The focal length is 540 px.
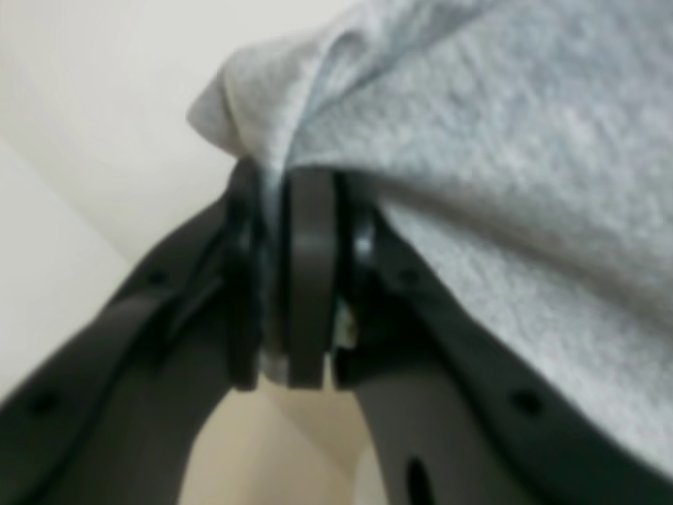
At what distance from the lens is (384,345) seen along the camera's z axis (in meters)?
0.09

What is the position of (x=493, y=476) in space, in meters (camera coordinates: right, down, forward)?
(0.016, 0.024, 0.060)

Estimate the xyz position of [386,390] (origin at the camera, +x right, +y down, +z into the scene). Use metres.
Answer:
(0.008, 0.022, 0.091)

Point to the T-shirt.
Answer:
(590, 189)

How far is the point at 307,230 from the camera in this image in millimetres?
93

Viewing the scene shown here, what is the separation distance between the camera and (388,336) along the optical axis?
8.8 centimetres

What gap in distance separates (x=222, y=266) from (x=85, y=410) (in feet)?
0.12

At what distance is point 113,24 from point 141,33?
0.02 meters

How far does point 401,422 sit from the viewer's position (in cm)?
8.5

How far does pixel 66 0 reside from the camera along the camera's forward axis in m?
0.31

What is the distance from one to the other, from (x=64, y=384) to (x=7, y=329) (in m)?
0.27

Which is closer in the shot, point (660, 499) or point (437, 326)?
point (660, 499)

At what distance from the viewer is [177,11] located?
0.32 m

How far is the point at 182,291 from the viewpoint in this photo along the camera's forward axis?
0.268 ft

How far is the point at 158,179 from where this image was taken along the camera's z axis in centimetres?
35.8

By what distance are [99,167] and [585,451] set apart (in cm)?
35.3
